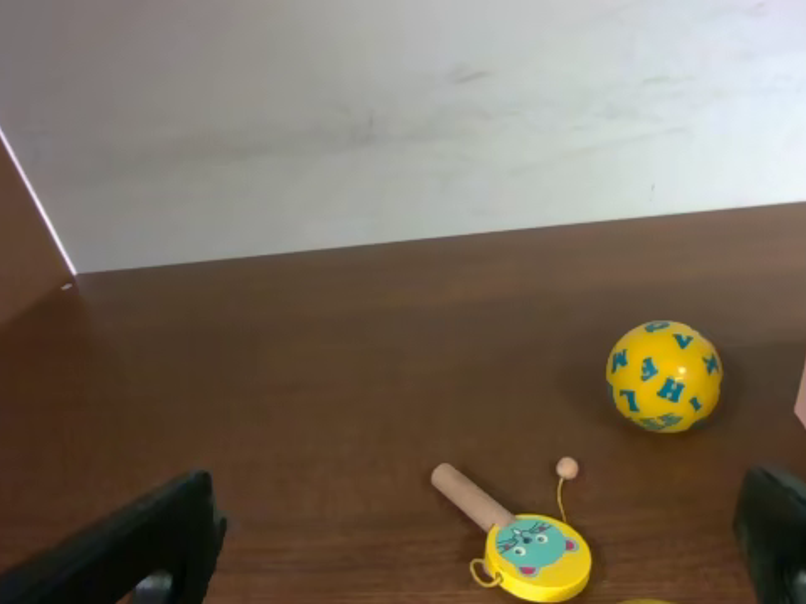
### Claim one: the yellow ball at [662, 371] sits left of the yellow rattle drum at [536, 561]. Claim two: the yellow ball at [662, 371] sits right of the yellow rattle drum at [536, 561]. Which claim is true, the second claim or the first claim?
the second claim

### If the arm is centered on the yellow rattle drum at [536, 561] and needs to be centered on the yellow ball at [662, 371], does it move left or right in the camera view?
right

